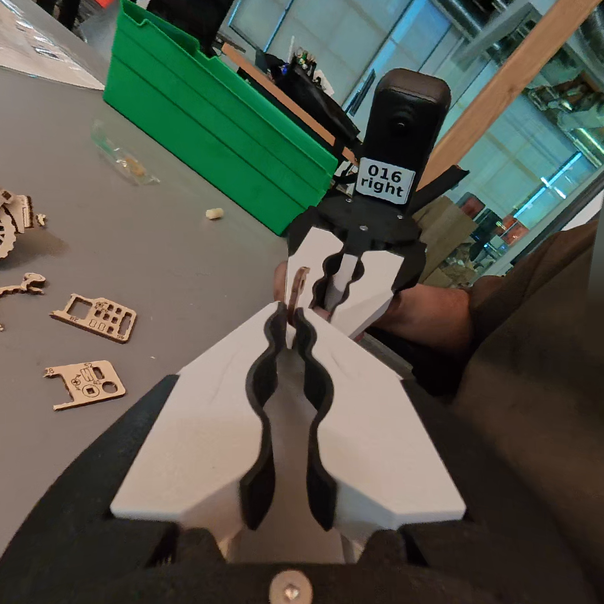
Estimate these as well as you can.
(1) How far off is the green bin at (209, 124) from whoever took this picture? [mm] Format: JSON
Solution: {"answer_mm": 454}
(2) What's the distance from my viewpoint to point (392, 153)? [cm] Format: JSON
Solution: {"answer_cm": 25.9}
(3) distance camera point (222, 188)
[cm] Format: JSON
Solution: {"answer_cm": 48.6}
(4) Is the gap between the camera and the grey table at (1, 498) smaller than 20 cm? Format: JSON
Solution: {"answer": true}
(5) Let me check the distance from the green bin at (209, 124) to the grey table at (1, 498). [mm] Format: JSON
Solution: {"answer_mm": 432}
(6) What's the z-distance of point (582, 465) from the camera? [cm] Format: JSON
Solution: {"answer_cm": 18.9}
